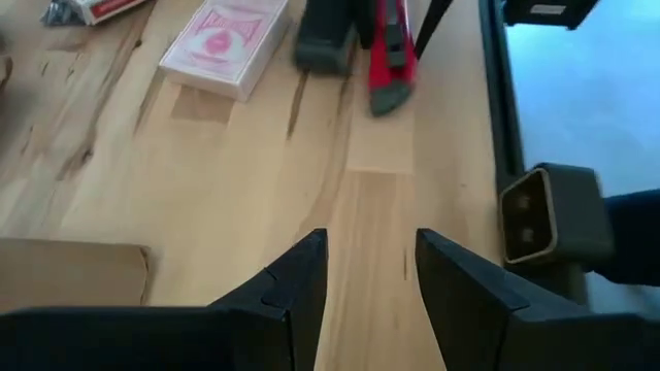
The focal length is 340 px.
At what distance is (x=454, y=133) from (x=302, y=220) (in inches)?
5.02

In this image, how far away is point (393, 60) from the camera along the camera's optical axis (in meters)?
0.24

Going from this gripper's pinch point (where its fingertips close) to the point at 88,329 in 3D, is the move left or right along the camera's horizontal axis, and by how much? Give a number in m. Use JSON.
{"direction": "left", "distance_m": 0.036}

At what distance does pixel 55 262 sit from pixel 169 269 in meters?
0.07

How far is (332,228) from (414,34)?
0.598 ft

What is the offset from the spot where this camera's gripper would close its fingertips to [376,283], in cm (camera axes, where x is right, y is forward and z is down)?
(1.6, 9.1, 3.8)

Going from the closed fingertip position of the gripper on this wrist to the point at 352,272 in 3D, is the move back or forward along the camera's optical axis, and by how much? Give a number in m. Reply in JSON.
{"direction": "forward", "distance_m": 0.094}

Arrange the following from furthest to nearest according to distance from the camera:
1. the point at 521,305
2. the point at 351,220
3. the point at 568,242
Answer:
the point at 351,220
the point at 568,242
the point at 521,305

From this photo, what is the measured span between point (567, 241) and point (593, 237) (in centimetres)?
1.3

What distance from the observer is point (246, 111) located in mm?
254

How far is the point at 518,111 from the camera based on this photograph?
246 mm

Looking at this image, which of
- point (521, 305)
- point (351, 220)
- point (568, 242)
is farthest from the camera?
point (351, 220)

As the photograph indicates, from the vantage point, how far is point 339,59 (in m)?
0.25

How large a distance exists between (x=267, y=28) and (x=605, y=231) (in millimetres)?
262

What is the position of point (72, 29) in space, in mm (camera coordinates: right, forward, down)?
(-230, 291, -140)

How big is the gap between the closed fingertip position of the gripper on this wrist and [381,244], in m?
0.10

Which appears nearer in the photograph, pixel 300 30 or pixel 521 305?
pixel 521 305

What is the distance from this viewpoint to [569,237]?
0.16 metres

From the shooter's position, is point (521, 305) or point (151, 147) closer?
point (521, 305)

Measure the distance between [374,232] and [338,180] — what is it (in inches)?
1.70

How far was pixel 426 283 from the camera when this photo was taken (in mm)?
95

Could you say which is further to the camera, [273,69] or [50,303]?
[273,69]

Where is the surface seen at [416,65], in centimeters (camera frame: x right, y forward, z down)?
(6.2, 24.9, -9.2)

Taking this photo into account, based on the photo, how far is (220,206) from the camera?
221 mm

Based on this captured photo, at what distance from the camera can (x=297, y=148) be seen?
239 millimetres

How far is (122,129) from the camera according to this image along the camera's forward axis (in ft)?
0.81

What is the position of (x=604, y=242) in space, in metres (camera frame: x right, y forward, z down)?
(0.129, 0.156, 0.026)
